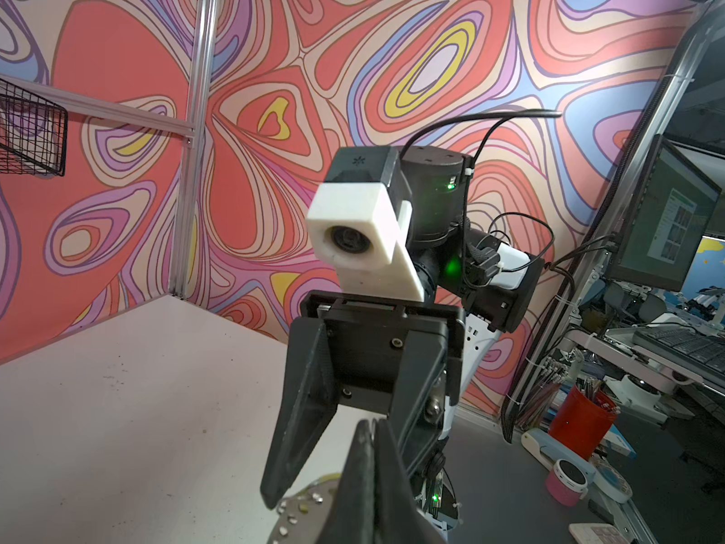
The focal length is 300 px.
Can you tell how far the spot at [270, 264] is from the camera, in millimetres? ~882 mm.
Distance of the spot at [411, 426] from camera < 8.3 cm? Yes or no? No.
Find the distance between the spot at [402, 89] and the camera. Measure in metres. ~0.687 m.
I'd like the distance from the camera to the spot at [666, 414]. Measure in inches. ~39.9 in.
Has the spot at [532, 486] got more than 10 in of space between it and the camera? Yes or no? Yes.
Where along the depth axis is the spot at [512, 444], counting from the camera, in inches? ~29.9 in.
